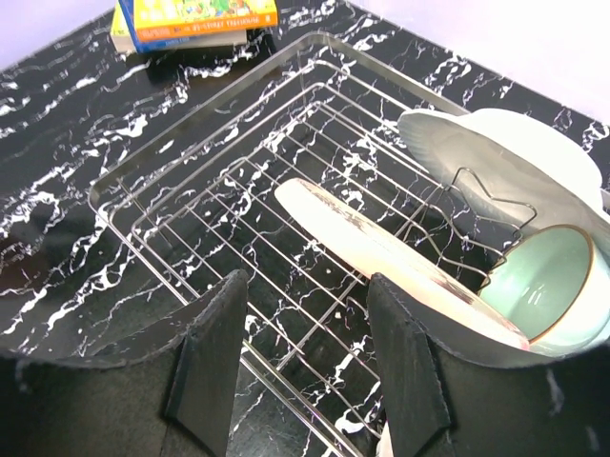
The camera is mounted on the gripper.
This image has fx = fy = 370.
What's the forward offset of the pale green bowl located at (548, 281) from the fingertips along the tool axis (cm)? 8.8 centimetres.
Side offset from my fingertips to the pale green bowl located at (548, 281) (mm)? Right by 205 millimetres.
